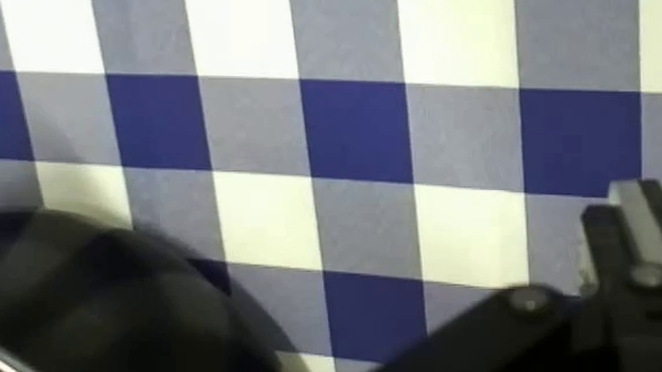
Of the point at 469,32 and the point at 60,116, the camera is farther from the point at 60,116.
Of the point at 392,12 and the point at 173,167, the camera is farther from the point at 173,167.
Of the point at 492,36 and the point at 139,142, the camera is farther from the point at 139,142.
